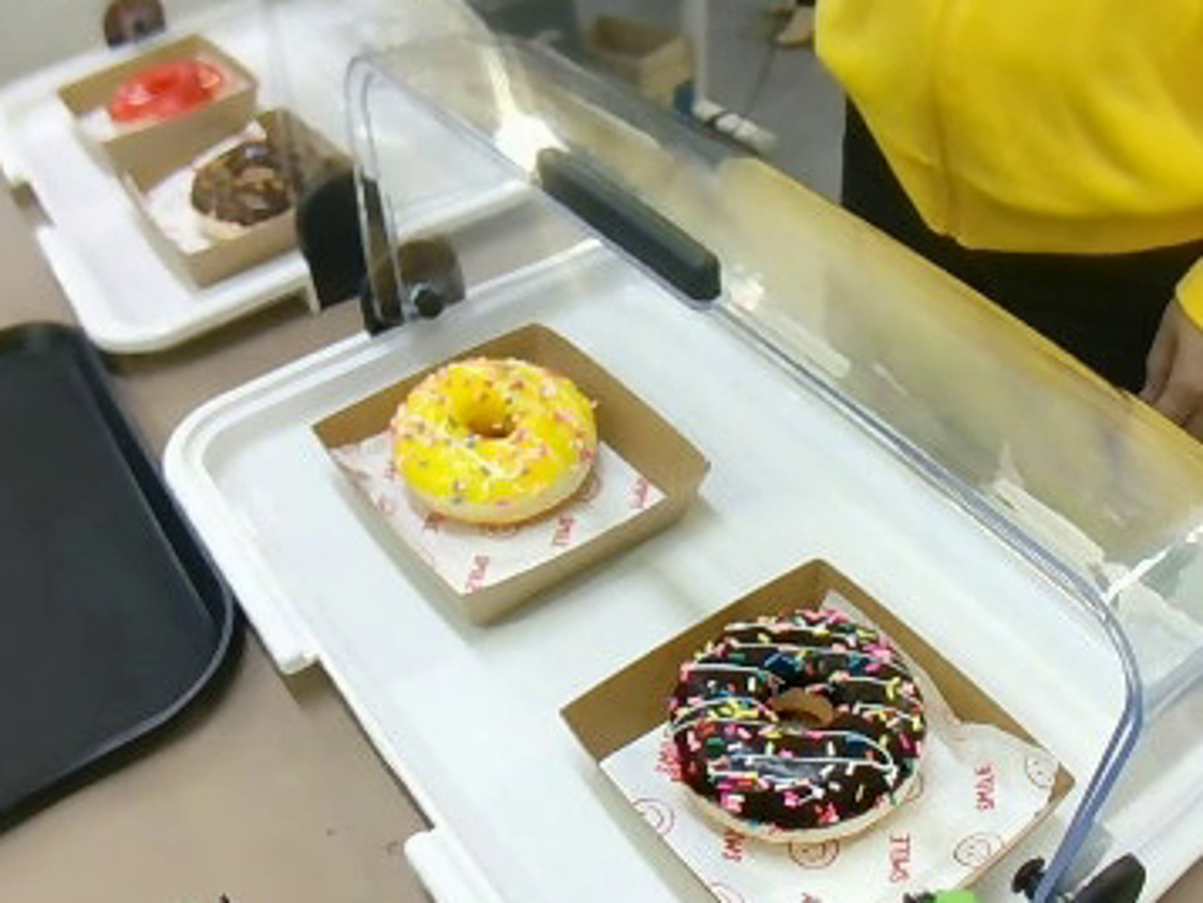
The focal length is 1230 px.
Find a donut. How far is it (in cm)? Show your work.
Pixel: (796, 719)
Opposite edges: (668, 726), (924, 726)
Size in the image = 924 − 668 = 256 px
Physical size ≈ 9.4 cm
Depth = focal length × physical size ÷ size in the image = 1230 × 9.4 ÷ 256 = 45.2 cm
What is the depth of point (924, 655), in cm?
47.5
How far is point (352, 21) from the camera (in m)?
0.512
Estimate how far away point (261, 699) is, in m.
0.510
